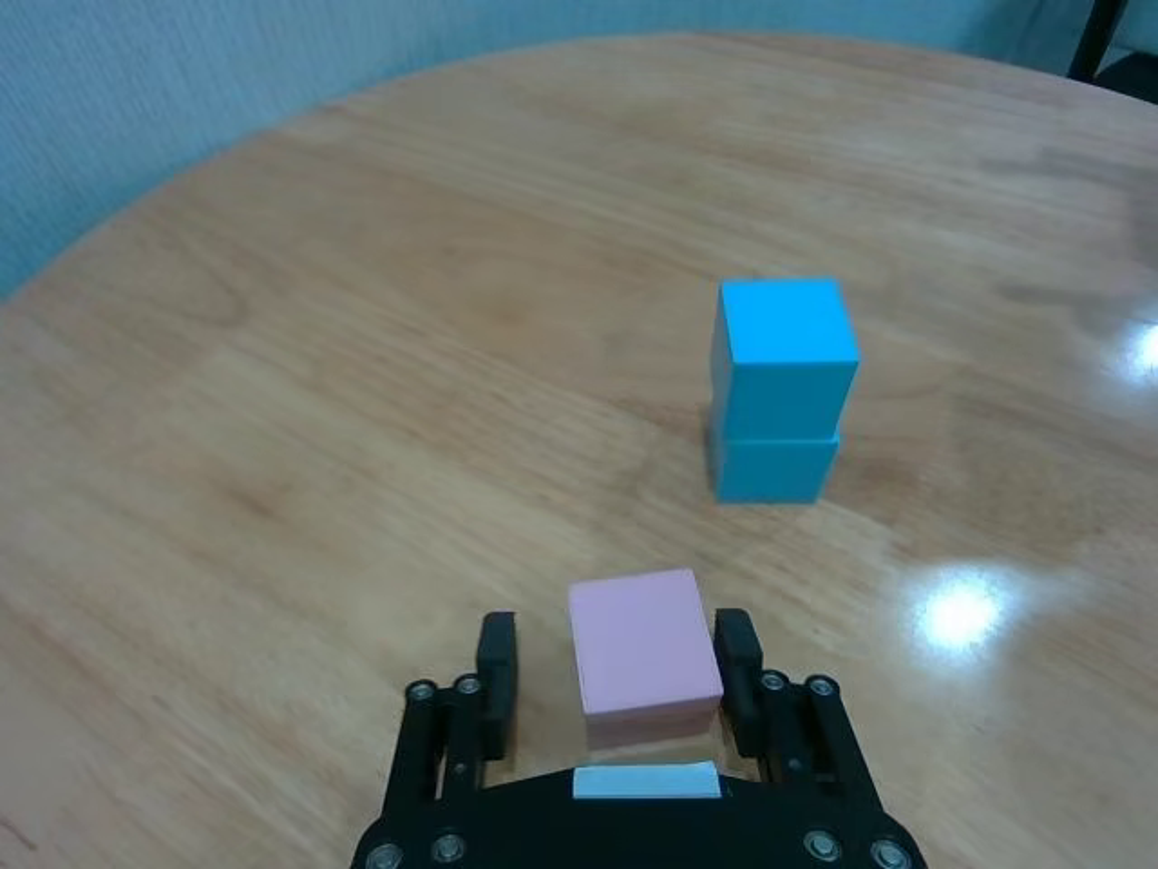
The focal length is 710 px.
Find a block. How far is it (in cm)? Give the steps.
Pixel: (786, 357)
Edge pixels: (785, 279), (785, 439)
Size in the image = 439 - 279 = 160 px
Physical size ≈ 4.1 cm
Depth = focal length · physical size / size in the image = 710 · 4.1 / 160 = 18.2 cm
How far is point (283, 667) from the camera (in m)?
0.187
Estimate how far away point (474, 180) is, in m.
0.322
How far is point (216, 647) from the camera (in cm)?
19.1
